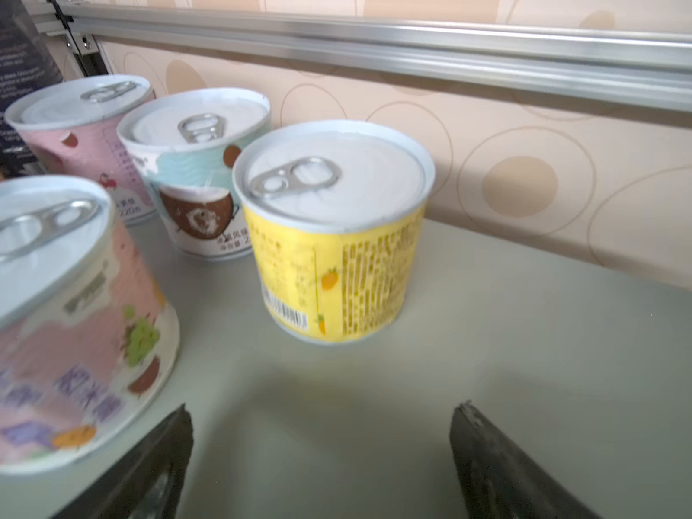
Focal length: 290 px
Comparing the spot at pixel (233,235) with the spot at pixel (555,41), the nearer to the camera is the spot at pixel (233,235).
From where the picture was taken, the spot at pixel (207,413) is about 10 centimetres away.
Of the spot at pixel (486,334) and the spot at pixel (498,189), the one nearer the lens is the spot at pixel (486,334).
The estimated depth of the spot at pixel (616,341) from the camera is 13 centimetres.
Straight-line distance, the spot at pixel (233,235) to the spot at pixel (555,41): 22 centimetres.
